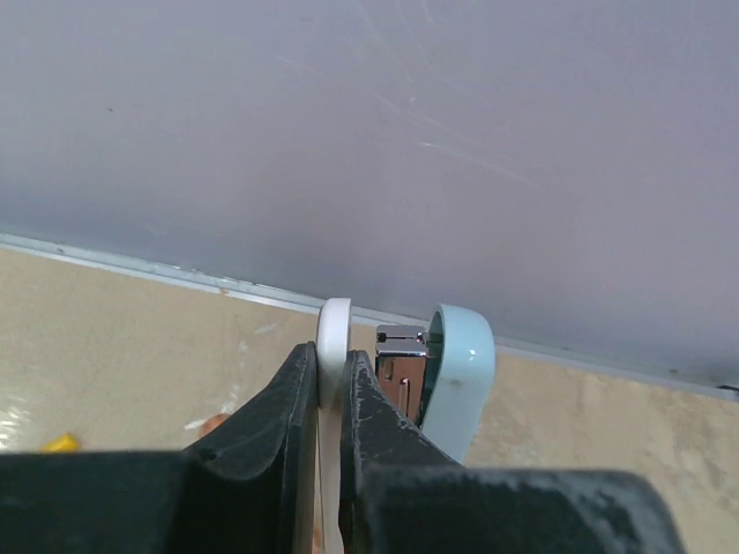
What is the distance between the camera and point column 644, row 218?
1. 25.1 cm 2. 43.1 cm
1. 25.1 cm
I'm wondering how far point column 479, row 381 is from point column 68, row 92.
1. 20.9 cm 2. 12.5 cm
1. 20.9 cm
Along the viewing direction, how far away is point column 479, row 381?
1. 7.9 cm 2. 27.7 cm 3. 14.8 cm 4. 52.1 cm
3. 14.8 cm
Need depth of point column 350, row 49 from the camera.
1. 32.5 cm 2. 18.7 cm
2. 18.7 cm
